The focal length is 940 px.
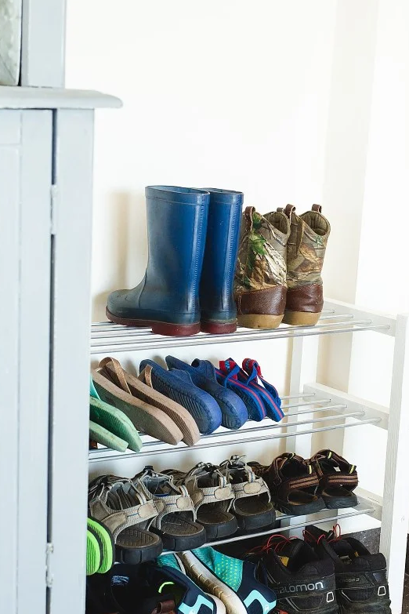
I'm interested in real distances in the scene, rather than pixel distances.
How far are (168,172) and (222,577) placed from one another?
3.19 feet

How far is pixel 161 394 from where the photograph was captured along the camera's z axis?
82.3 inches

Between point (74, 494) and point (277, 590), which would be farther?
point (277, 590)

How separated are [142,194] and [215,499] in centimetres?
74

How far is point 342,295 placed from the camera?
253 centimetres

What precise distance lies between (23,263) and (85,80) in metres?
0.78

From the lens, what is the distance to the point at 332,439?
8.46 feet

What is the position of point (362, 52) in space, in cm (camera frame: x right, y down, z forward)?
(40, -65, 242)

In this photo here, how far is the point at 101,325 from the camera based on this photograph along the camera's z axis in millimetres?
2150

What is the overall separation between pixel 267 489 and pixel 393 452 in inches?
12.9

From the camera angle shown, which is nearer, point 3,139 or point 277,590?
point 3,139

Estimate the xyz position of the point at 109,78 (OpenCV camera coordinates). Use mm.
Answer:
(-217, -522, 2183)

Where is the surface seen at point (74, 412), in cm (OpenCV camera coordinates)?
(-22, 18, 159)

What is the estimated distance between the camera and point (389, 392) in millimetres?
2606

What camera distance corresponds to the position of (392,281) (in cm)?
255

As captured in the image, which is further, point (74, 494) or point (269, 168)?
point (269, 168)

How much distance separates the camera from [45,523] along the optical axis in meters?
1.60

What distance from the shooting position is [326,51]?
98.0 inches

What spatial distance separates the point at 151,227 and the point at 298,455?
29.5 inches

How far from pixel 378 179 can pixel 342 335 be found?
0.42 m

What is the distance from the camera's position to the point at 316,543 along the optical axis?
2290 mm
